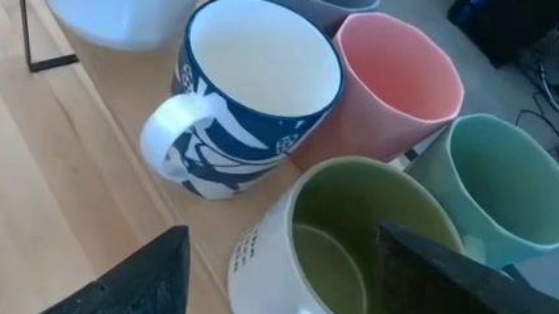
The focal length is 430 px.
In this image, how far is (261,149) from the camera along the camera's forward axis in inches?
8.31

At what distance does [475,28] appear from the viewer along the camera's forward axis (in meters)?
2.62

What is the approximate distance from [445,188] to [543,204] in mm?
74

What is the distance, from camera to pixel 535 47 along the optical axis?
8.908ft

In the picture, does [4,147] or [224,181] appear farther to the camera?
[4,147]

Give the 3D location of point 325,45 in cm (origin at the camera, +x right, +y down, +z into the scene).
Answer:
(2.3, -5.9, 23.3)

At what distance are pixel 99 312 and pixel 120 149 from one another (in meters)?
0.40

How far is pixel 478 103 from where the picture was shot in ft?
7.59

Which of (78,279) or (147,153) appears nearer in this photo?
(147,153)

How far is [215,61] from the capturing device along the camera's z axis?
198 millimetres

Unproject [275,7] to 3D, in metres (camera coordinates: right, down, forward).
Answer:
(-0.003, -0.080, 0.234)

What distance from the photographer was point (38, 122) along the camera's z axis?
41.0cm

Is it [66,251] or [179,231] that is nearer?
[179,231]

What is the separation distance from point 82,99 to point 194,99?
0.31 metres

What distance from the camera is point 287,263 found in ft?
0.59

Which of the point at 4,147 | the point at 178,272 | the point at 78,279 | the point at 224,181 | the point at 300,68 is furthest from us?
the point at 4,147

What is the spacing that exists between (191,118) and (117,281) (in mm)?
125

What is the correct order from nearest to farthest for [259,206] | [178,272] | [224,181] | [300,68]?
[178,272], [300,68], [224,181], [259,206]

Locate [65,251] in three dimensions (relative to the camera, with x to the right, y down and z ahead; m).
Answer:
(-0.189, 0.083, 0.357)

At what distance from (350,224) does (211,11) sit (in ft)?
0.47

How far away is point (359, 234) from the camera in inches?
10.29

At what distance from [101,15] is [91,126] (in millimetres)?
210

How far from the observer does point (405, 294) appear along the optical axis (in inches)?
3.55
